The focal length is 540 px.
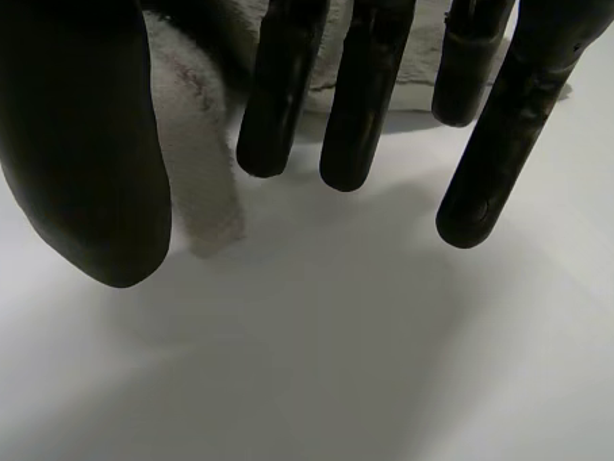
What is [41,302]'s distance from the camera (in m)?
0.133

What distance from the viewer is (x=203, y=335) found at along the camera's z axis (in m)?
0.136

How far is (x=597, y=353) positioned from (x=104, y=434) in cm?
14.9

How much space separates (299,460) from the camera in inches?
4.79

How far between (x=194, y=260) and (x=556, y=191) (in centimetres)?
16.2

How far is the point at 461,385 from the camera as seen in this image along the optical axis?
0.478 feet

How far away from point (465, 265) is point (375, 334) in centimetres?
4.8

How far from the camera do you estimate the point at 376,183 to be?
0.194 m

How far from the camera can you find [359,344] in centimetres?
14.6

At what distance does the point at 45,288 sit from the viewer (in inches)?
5.34

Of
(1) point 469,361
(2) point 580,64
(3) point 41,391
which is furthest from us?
(2) point 580,64

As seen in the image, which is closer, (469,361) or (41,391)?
(41,391)

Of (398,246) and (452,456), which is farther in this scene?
(398,246)

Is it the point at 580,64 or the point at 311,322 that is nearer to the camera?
the point at 311,322

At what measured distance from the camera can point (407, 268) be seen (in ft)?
0.558

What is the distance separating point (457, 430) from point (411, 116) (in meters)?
0.140

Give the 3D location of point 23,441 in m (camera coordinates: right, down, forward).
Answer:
(-0.061, 0.045, 0.111)

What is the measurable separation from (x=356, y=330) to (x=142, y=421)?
0.061 meters

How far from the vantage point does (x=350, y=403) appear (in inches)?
5.26

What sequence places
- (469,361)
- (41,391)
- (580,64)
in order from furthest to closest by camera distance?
(580,64)
(469,361)
(41,391)

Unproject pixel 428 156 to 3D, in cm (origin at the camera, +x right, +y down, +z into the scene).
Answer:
(4.8, -2.9, 21.4)

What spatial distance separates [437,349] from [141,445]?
0.084 meters

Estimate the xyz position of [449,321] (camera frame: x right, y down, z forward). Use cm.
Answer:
(4.3, 2.7, 16.0)
